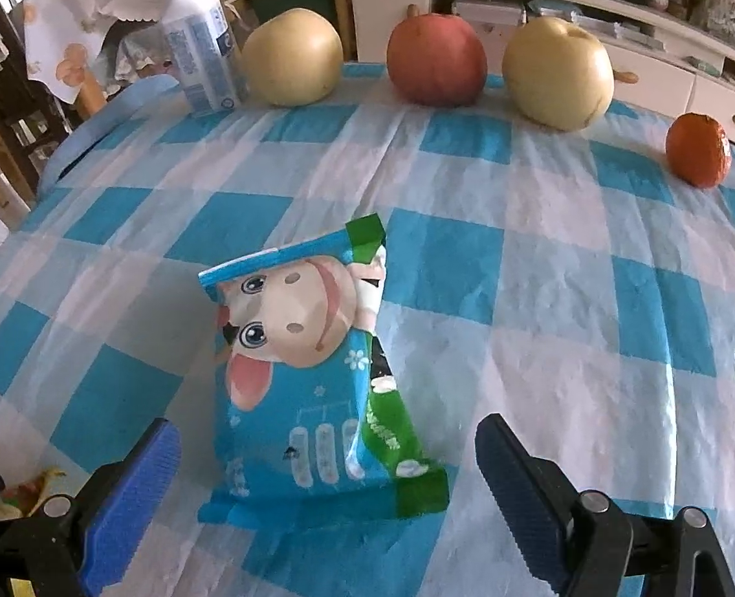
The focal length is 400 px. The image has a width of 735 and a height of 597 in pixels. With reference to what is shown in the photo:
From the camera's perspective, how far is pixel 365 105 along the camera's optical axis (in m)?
0.273

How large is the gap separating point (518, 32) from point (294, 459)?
0.280m

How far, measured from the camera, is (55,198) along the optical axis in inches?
10.36

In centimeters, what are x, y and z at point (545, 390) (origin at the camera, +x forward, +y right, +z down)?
(13.2, 6.5, 3.3)

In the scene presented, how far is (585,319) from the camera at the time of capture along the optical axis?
0.485ft

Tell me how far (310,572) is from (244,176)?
0.702ft

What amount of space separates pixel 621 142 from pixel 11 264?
0.464 meters

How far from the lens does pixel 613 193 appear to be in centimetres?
19.4

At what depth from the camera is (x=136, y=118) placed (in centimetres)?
33.7

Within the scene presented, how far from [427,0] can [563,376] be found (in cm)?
121.3

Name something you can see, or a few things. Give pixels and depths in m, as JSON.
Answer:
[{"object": "checked tablecloth", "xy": [556, 299], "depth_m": 0.155}, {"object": "blue cartoon packet", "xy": [310, 377], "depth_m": 0.113}]

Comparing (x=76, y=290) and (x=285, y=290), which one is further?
(x=76, y=290)

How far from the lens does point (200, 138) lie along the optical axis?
27.4cm

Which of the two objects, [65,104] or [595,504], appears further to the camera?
[65,104]

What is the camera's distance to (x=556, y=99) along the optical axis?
21.2 centimetres

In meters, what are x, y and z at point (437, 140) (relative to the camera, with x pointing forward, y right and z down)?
(0.233, 0.045, -0.098)

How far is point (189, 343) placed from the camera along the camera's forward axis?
15.7cm

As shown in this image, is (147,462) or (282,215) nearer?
(147,462)
